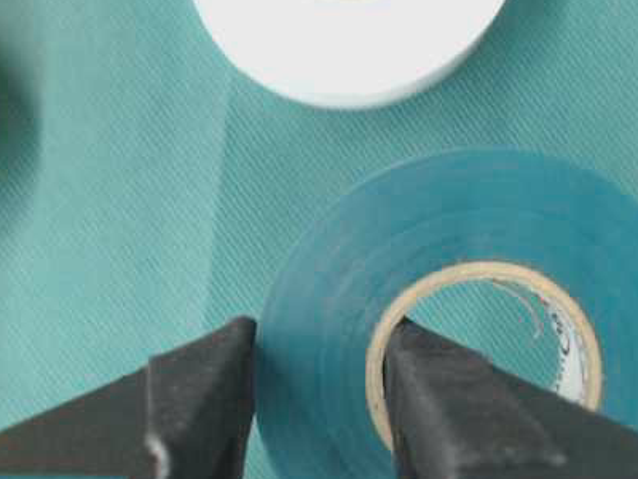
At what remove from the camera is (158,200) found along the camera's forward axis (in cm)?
24.4

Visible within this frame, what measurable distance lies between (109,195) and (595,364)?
0.445 feet

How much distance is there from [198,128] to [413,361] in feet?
0.441

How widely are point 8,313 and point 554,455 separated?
177mm

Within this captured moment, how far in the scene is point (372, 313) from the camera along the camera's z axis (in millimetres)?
144

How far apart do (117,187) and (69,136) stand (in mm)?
16

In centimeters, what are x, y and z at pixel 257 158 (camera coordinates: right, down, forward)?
(-1.4, -1.9, 24.5)

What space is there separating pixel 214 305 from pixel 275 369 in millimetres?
98

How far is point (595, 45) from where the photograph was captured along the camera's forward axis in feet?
0.810

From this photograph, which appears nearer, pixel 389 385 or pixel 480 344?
pixel 389 385

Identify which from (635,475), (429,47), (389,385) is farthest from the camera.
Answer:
(429,47)

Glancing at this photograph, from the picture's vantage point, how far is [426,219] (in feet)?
0.474

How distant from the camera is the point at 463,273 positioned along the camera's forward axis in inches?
5.62

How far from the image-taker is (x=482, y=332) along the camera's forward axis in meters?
0.241

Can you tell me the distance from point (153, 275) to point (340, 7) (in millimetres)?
74

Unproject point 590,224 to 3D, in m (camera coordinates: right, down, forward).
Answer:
(0.038, -0.002, 0.144)

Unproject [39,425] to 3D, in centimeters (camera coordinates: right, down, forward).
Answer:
(-2.8, 1.8, 10.1)

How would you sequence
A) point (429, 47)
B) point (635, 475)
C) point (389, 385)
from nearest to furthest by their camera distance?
1. point (635, 475)
2. point (389, 385)
3. point (429, 47)

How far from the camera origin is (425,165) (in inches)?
5.78

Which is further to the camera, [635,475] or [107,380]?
[107,380]

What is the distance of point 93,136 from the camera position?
0.806ft

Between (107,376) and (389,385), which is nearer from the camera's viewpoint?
(389,385)

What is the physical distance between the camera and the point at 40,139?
0.806 feet
